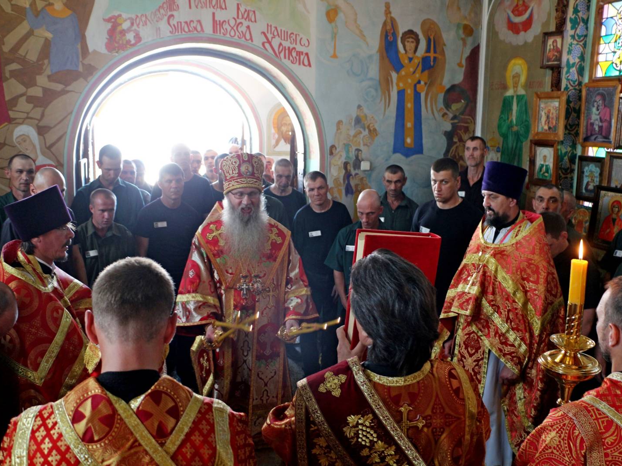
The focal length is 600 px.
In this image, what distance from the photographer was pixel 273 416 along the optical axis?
6.72 feet

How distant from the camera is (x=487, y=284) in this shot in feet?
12.5

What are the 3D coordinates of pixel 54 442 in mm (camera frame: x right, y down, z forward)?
(-653, 534, 1520)

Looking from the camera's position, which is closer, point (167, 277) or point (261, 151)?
point (167, 277)

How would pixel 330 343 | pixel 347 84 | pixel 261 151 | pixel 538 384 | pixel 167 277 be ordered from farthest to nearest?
pixel 261 151 > pixel 347 84 > pixel 330 343 > pixel 538 384 > pixel 167 277

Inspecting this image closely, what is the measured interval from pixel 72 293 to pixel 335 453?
6.05 ft

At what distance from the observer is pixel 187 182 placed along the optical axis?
21.5ft

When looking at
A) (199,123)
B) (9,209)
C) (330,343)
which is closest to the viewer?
(9,209)

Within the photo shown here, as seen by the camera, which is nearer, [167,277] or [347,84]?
[167,277]

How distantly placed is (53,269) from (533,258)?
2.76 meters

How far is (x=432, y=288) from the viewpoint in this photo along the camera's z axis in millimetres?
1980

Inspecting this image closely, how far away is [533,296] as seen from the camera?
3684mm

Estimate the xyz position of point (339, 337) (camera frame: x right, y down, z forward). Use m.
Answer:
(0.11, 0.40, 2.29)

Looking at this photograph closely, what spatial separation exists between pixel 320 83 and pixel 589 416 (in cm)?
646

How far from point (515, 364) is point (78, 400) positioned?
2861 millimetres

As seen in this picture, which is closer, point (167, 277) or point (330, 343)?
point (167, 277)

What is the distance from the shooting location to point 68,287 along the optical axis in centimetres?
311

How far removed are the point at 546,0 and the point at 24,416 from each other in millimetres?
7622

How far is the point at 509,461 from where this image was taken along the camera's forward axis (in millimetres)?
3990

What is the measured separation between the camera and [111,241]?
4.96 meters

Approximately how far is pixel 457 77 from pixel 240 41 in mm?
3227

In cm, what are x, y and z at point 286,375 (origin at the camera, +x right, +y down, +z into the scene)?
(-17, 95, 397)

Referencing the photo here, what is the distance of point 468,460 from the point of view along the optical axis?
1966mm
